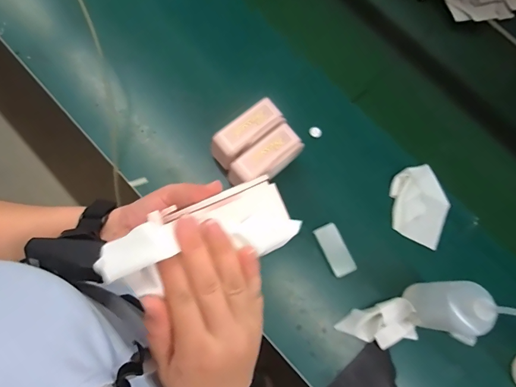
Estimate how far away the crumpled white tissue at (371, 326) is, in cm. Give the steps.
Opposite edges: (335, 329), (414, 307)
Real size ≈ 13.9 cm
Size in the image = √((414 - 335)² + (329 - 307)²) = 82 px
Focal length ≈ 370 px
Distance = focal length × real size / size in the image = 370 × 13.9 / 82 = 62.7 cm
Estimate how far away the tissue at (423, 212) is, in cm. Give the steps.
Opposite edges: (427, 164), (427, 247)
Real size ≈ 16.1 cm
Size in the image = 247 - 164 = 83 px
Distance = focal length × real size / size in the image = 370 × 16.1 / 83 = 71.8 cm
